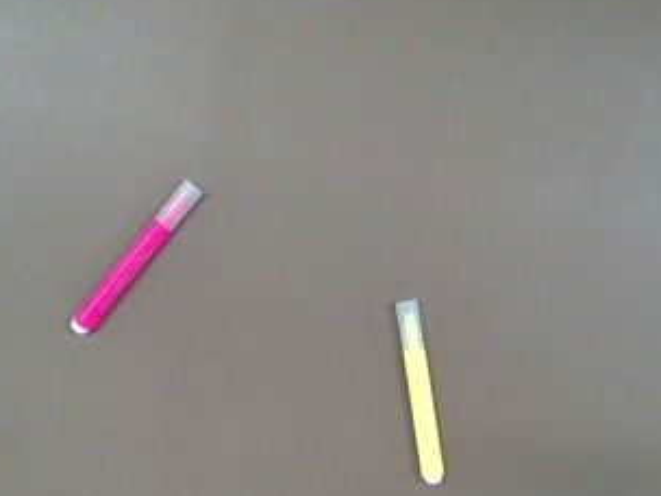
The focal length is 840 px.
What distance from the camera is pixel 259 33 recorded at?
1.920ft

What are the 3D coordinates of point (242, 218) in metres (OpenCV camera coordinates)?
(-0.062, -0.020, 0.591)

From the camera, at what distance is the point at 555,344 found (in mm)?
601

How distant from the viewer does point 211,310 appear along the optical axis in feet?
1.949

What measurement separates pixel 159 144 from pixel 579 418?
35.6cm

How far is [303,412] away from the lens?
1.966 ft

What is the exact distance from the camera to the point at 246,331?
595mm

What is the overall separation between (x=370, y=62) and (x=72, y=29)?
207mm

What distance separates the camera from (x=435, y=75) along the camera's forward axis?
590mm

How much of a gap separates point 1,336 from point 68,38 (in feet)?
0.707

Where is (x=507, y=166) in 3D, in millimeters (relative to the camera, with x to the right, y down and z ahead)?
(123, -56, 594)

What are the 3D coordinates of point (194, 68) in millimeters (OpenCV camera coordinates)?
(-95, -124, 585)

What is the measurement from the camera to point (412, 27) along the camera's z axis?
58.8cm

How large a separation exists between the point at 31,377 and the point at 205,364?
0.126 metres

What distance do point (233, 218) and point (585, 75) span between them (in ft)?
0.864

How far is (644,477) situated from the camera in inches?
23.92

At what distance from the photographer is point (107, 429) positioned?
0.596 m

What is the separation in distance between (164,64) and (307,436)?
28.1 cm
